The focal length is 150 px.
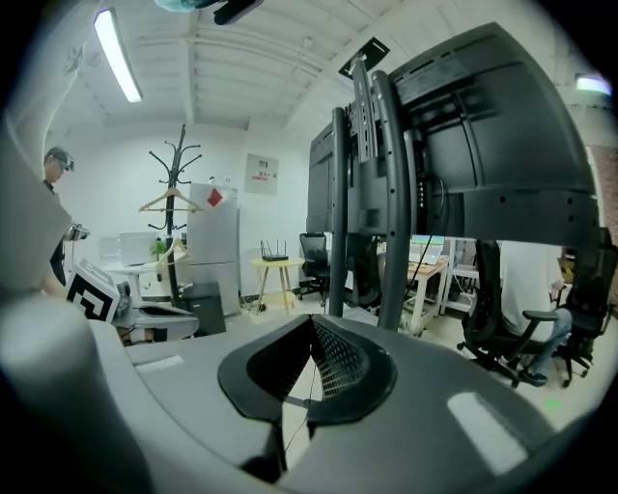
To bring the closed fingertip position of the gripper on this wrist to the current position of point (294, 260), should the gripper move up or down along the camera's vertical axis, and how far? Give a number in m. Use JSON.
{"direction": "down", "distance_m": 0.116}

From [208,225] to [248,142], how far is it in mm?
1396

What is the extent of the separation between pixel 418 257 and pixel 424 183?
1.111 meters

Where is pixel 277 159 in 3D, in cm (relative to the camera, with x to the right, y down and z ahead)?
(-49.5, -129.7, 200.4)

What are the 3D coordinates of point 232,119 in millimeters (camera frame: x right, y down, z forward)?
(-1245, -2014, 1734)

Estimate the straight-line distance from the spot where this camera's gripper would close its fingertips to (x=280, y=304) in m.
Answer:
1.483

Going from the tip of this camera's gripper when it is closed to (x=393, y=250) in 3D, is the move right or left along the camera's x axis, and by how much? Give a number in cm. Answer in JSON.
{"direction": "right", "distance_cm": 17.7}

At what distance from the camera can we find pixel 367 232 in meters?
0.461

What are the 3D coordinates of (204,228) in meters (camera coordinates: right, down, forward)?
(-1.075, -0.172, 1.290)

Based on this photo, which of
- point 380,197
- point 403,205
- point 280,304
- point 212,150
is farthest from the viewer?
point 212,150

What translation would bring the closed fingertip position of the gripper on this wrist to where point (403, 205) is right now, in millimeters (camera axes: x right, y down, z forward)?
(194, -134, 154)

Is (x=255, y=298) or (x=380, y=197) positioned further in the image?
(x=255, y=298)

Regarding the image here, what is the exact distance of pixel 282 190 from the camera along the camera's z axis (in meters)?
2.085

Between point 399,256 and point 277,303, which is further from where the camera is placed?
point 277,303

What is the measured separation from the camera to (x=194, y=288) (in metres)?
1.107

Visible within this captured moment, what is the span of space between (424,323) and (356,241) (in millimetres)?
1164

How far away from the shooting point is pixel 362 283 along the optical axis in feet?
3.871

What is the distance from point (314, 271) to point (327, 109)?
2.425 metres

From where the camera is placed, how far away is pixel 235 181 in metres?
1.827

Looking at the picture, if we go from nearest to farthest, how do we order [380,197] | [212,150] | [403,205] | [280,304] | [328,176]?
1. [403,205]
2. [380,197]
3. [328,176]
4. [280,304]
5. [212,150]

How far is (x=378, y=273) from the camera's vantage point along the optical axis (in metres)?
1.070

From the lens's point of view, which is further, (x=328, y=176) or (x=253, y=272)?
(x=253, y=272)

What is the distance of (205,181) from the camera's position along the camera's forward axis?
165.6 cm

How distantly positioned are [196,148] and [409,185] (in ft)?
8.486

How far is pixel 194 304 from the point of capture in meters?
0.938

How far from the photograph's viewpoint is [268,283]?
2077 millimetres

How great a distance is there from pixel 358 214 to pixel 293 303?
1813mm
